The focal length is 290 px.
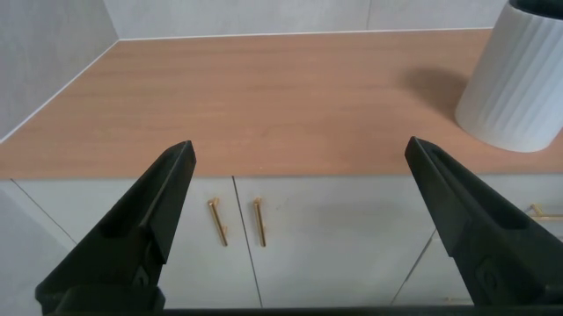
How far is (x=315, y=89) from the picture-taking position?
634 mm

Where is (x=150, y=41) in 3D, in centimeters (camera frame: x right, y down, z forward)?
(-40.5, -38.2, 90.5)

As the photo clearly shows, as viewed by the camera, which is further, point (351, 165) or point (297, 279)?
point (297, 279)

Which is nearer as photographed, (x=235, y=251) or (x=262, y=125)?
(x=262, y=125)

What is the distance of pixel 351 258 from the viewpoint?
2.295 ft

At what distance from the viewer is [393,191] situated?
499 millimetres

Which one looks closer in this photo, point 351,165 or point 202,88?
point 351,165

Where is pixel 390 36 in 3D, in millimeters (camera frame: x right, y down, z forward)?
(343, -383, 866)

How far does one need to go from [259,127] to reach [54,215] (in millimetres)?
477

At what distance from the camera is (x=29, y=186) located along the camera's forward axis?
52.4 centimetres

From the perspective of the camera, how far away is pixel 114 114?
1.938 feet

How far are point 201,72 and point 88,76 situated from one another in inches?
11.56

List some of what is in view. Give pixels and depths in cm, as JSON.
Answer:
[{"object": "holder", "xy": [519, 79], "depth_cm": 39.8}, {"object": "cabinet doors", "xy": [237, 246], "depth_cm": 66.3}]

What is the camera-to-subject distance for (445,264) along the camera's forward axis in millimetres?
716

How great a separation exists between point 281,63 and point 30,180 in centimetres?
58.7

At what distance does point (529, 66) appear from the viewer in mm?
384

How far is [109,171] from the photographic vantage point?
1.538 ft

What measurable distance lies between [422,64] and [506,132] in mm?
334
